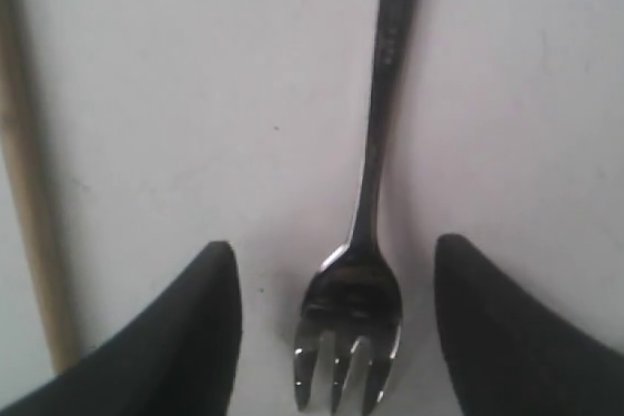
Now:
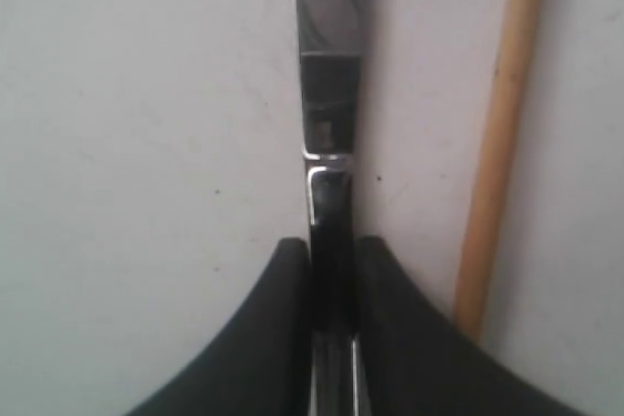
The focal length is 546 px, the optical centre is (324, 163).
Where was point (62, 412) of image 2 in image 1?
out of view
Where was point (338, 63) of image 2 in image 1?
out of view
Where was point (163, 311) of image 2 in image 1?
out of view
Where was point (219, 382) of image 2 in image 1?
on the gripper
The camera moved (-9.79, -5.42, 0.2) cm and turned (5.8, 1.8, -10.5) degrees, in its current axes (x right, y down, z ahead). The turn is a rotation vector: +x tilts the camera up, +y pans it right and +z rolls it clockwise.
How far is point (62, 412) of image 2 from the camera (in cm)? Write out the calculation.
Same point in image 1: out of view, so can't triangulate
Depth by eye ≈ 13.8 cm
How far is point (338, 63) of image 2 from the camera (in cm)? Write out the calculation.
Same point in image 1: out of view, so can't triangulate
Depth by eye ≈ 12.3 cm
